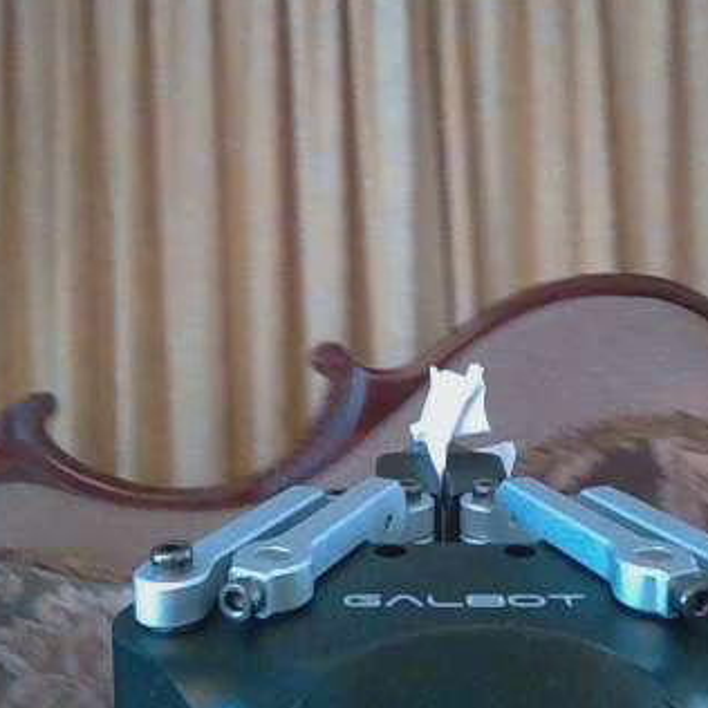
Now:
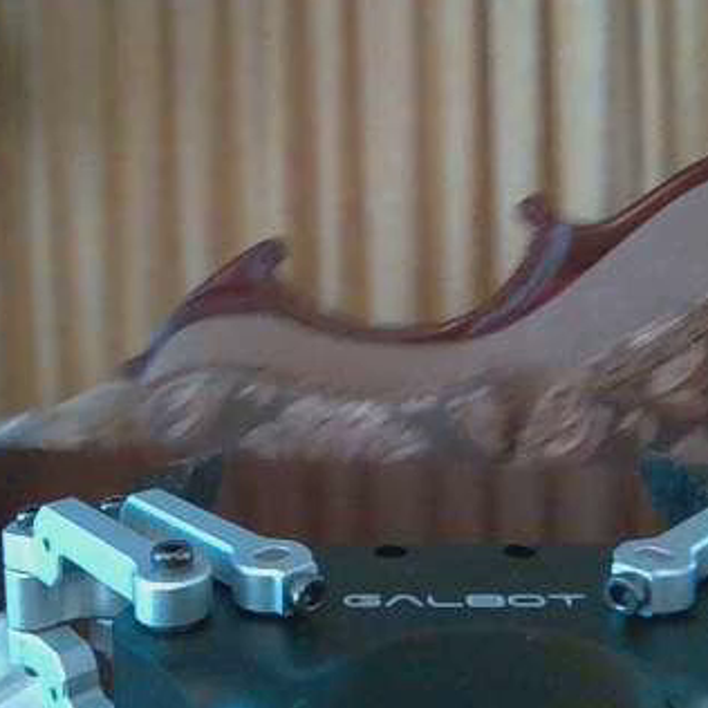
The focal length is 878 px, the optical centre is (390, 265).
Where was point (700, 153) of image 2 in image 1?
[508, 291]
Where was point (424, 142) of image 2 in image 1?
[228, 275]
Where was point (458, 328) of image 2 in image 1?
[249, 489]
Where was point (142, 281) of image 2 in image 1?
out of view
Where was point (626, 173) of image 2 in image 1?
[436, 312]
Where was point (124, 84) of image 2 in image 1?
out of view
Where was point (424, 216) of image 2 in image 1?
[229, 354]
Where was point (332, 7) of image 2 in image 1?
[128, 132]
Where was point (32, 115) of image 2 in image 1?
out of view
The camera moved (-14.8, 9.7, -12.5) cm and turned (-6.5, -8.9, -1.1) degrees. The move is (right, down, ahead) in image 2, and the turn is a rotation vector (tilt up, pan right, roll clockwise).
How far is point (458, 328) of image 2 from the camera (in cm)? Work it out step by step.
In image 1: (249, 489)
Lens distortion: small
With the camera's turn undone = (249, 489) rotated by (6.5, 8.9, 1.1) degrees = (385, 382)
Shift in x = 385 − 458 = -73 px
Pixels from centre = 385 − 390 = -5 px
Depth = (focal length × move right − pixels from centre × move ahead) / shift = (878 × (-14.8) − (-5) × (-12.5)) / (-73) = (-12994.4 − 62.5) / (-73) = -13056.9 / (-73) = 178.9 cm
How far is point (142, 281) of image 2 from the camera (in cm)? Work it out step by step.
In image 1: out of view, so can't triangulate
Depth by eye ≈ 248.3 cm
